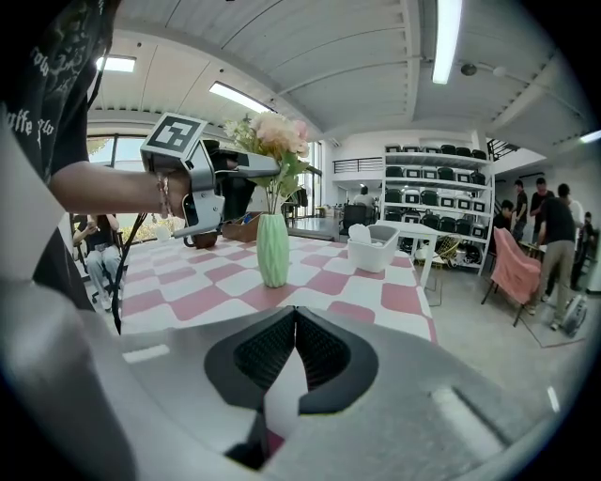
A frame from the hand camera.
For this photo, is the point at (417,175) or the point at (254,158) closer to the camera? the point at (254,158)
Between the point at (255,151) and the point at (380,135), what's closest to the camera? the point at (255,151)
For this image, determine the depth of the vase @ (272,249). 21.5 cm
